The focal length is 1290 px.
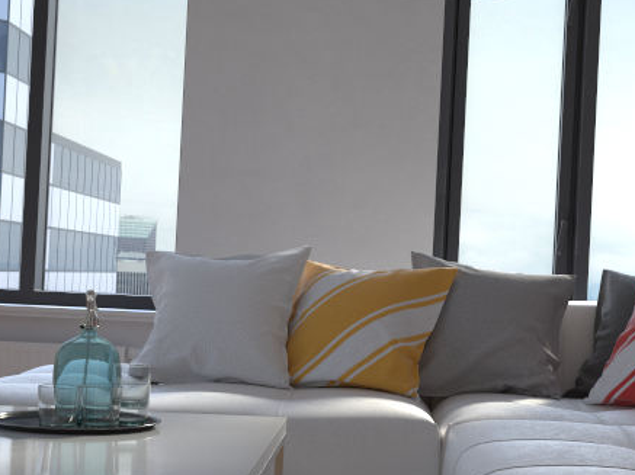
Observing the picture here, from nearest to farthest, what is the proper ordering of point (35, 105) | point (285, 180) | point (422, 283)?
1. point (422, 283)
2. point (285, 180)
3. point (35, 105)

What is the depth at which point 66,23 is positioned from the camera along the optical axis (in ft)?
18.5

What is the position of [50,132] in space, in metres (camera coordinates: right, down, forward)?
(-1.12, -0.44, 5.63)

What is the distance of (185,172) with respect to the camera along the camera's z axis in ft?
16.8

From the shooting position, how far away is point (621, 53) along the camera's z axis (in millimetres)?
5534

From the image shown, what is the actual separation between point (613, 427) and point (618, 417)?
1.09ft

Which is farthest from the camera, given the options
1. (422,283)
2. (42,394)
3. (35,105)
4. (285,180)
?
(35,105)

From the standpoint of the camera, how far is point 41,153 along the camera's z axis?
18.1 feet

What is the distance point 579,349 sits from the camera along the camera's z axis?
408 cm

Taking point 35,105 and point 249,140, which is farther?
point 35,105

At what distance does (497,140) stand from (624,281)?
1601mm

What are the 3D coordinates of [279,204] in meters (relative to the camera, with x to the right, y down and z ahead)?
(-0.14, -0.13, 5.11)

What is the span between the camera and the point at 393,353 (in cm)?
378

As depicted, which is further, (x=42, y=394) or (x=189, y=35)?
(x=189, y=35)

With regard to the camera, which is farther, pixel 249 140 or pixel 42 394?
pixel 249 140

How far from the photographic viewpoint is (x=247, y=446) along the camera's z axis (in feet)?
7.66

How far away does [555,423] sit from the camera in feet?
9.83

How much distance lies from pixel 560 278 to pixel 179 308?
1.20m

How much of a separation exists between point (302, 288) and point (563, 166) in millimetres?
1821

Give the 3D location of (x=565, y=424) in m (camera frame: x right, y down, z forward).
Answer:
(0.58, 0.44, 2.98)

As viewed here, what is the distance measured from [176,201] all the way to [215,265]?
62.7 inches

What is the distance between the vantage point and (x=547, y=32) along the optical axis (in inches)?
219

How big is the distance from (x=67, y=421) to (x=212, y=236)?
8.85ft
